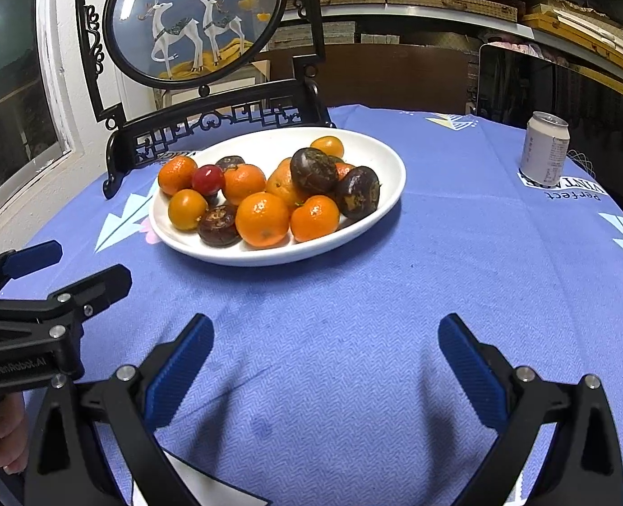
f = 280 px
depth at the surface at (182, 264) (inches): 9
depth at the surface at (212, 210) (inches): 9
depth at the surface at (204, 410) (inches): 5
